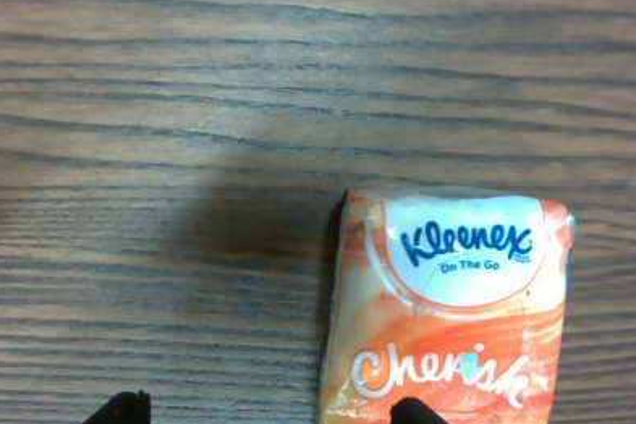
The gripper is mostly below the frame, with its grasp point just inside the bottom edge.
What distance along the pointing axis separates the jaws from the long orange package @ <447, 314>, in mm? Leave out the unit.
29
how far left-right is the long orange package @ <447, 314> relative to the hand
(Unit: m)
0.040 right
